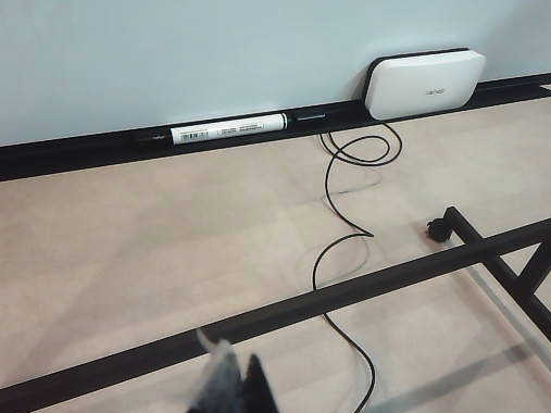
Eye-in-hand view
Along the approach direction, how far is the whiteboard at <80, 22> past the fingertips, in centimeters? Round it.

29 centimeters.

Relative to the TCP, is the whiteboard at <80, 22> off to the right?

No.

